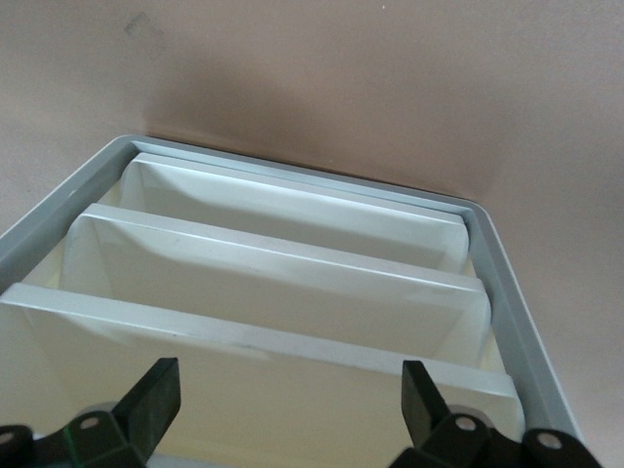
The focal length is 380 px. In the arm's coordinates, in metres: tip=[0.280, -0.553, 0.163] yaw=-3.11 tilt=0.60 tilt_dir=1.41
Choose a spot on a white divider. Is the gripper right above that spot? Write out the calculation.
White divider: pixel (274, 207)
Where the gripper would land: (297, 349)
Error right in the picture: about -0.039 m
Error up in the picture: about -0.011 m, after correcting for the viewing angle (in raw pixels, the point is above the landing spot)
Picture right, in the arm's axes = (cos(yaw), sin(yaw)) = (cos(-3.11), sin(-3.11)) = (-1.000, -0.032)
Picture up, in the arm's axes = (-sin(yaw), cos(yaw)) = (0.032, -1.000)
Move = error right * picture right + error up * picture up = -0.039 * (-1.000, -0.032) + (-0.011) * (0.032, -1.000) = (0.039, 0.012) m
Goal = tip + move = (0.280, -0.553) + (0.039, 0.012) = (0.319, -0.541) m
Length of the move = sqrt(0.039^2 + 0.012^2) = 0.041 m
Lined up (within 0.02 m)? 0.041 >= 0.02, so no
